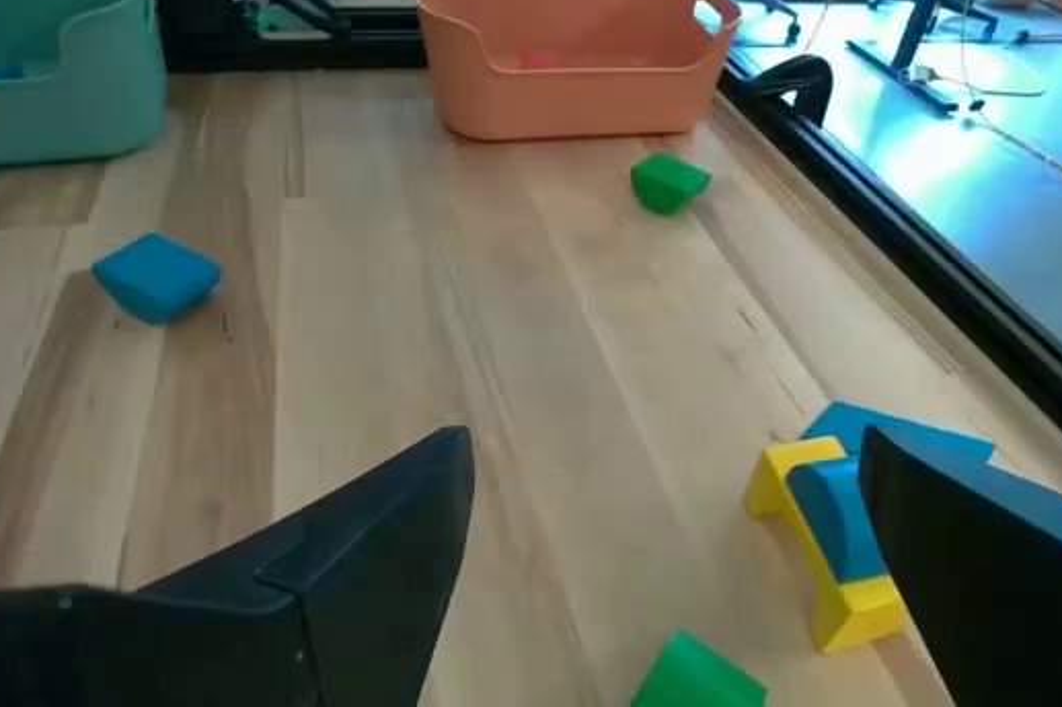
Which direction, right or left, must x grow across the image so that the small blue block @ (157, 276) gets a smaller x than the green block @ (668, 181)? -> right
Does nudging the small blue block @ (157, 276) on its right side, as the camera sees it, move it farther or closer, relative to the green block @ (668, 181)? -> farther
